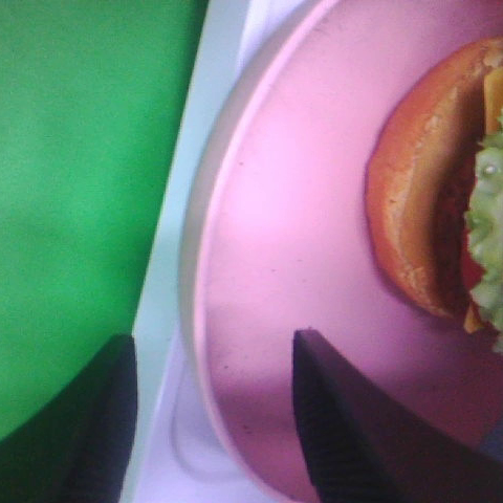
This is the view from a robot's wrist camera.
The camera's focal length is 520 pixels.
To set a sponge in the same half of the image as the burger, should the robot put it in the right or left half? right
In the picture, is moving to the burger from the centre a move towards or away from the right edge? towards
